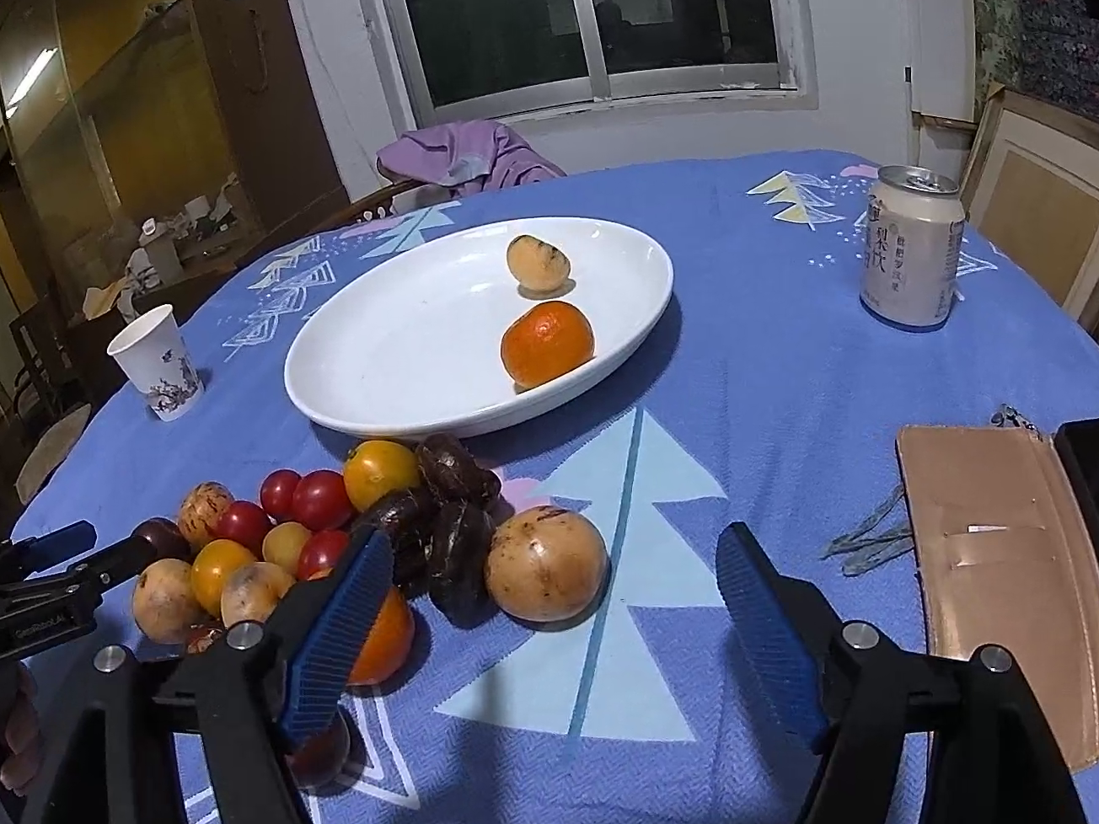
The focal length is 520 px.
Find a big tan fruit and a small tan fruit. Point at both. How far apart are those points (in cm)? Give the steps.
Big tan fruit: at (545, 560), depth ≈ 16.5 cm
Small tan fruit: at (538, 259), depth ≈ 34.1 cm
Difference across the image ≈ 14.5 cm
Depth difference = 34.1 − 16.5 = 17.6 cm
Total distance = √(difference across the image² + depth difference²) = √(14.5² + 17.6²) = 22.8 cm
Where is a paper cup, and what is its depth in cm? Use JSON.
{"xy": [157, 368], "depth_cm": 33.1}
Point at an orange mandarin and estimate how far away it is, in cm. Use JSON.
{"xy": [545, 344], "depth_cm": 24.3}
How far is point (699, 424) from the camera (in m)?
0.243
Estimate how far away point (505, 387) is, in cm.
28.5
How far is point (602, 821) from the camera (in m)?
0.116
